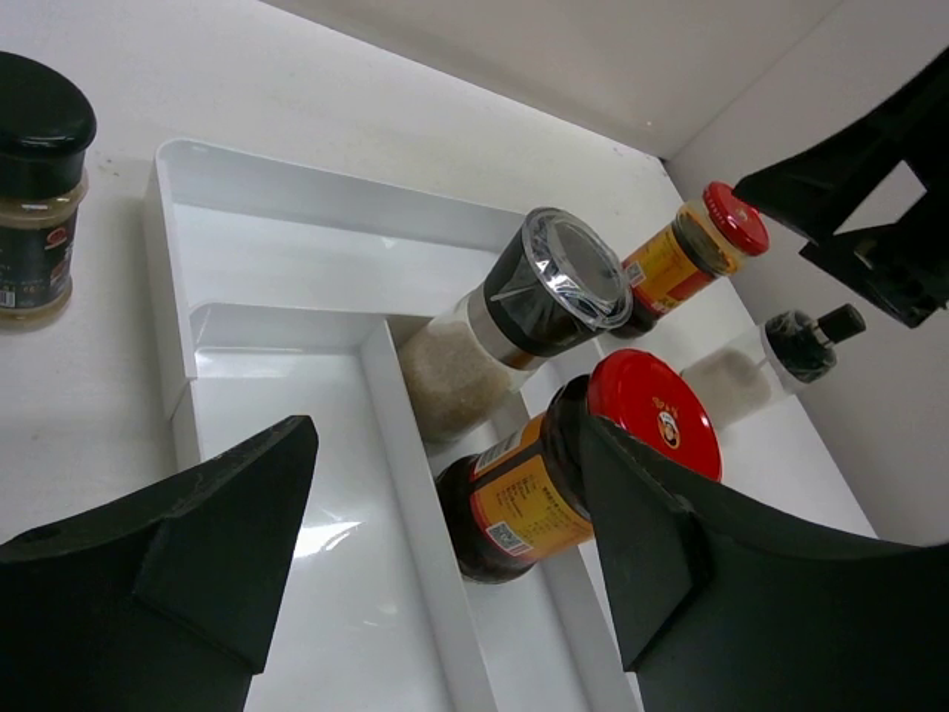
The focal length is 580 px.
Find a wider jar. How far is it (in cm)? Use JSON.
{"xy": [555, 289], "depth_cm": 23.1}
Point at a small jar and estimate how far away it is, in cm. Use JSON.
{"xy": [48, 119], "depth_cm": 17.8}
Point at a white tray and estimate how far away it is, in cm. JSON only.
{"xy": [288, 270], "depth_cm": 33.3}
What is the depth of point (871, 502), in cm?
65.3
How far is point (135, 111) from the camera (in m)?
0.329
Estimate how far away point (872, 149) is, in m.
0.277
